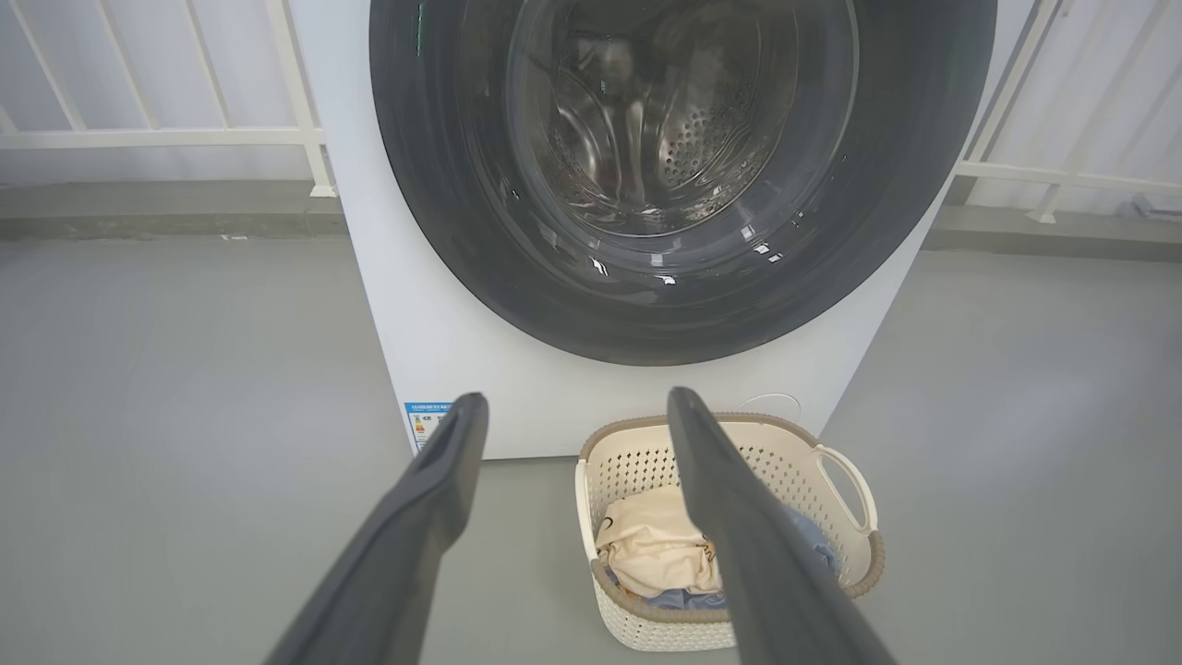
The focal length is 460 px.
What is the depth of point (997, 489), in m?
0.633
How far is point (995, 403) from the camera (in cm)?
78.5
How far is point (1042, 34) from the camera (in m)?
1.095
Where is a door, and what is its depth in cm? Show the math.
Location: (443, 212)
Edges: (396, 183), (943, 183)
Span in the image = 943 - 396 = 547 px
Physical span: about 45.1 cm
Depth = focal length * physical span / span in the image = 460 * 45.1 / 547 = 37.9 cm
